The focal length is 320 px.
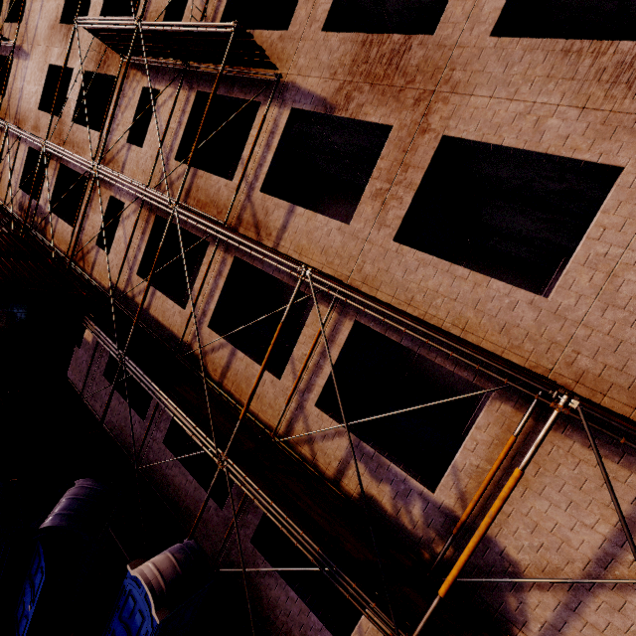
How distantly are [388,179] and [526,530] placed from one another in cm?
683

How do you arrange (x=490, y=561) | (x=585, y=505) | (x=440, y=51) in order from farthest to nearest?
(x=440, y=51)
(x=490, y=561)
(x=585, y=505)

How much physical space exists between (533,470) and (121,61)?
56.7ft

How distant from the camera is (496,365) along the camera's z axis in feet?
13.2

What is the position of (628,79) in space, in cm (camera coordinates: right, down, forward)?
(476, -365, 487)

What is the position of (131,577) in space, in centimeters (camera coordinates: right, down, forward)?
(-336, 469, 573)

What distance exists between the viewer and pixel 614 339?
15.7ft

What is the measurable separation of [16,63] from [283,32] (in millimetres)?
19420

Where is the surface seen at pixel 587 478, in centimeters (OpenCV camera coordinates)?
(413, 245, 486)

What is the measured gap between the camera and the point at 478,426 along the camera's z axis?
5621mm

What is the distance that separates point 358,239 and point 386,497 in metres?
5.34

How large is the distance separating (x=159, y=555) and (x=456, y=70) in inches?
428

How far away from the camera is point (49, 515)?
19.5 ft

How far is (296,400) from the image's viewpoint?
750 cm

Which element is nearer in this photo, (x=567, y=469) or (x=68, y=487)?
(x=567, y=469)

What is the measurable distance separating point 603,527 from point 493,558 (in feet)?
5.71

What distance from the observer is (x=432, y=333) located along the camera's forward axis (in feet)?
14.5

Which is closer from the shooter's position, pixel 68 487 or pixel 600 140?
pixel 600 140

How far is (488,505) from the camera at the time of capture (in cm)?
548

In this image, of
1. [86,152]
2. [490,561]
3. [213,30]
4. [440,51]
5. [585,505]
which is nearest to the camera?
[585,505]

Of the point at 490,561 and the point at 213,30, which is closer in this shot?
the point at 490,561

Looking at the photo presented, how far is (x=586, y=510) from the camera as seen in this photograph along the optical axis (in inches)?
191

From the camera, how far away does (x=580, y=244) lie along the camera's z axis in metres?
5.05
